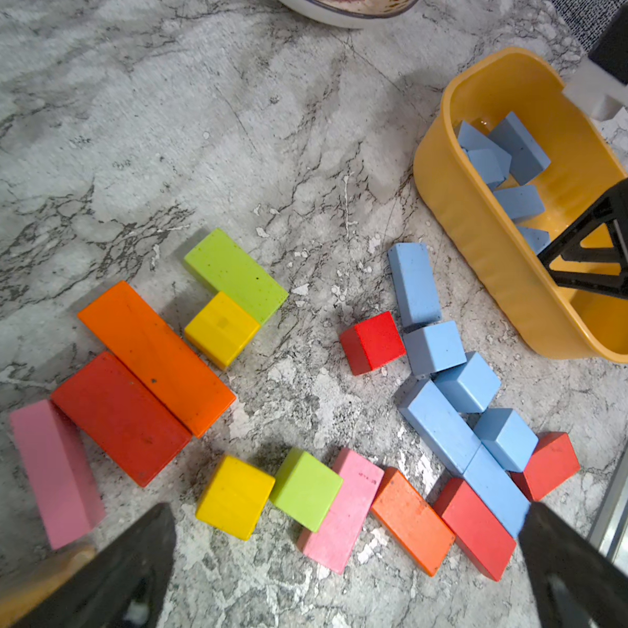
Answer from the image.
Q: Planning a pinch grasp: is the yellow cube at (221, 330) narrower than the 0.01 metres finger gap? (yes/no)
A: no
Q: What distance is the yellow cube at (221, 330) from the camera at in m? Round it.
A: 0.19 metres
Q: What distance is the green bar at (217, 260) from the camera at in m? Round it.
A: 0.21 metres
